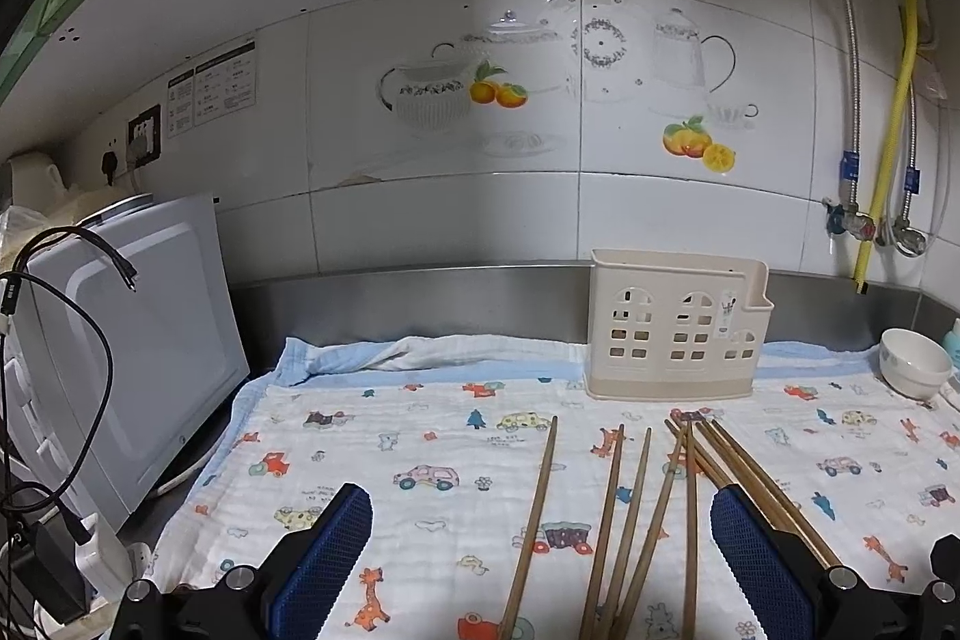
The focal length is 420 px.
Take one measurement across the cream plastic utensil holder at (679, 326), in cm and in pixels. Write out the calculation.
Physical span: about 15.3 cm
Edge pixels: (676, 399), (684, 253)
Span in pixels = sqrt((684 - 676)^2 + (399 - 253)^2) = 146 px
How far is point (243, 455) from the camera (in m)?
0.326
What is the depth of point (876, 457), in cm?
32.2
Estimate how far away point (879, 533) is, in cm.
24.1
